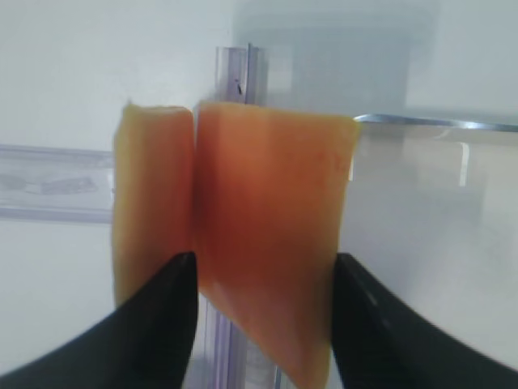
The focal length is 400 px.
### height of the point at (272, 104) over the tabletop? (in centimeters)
0.0

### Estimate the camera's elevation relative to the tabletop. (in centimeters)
18.0

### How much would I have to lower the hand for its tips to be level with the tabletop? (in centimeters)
6.9

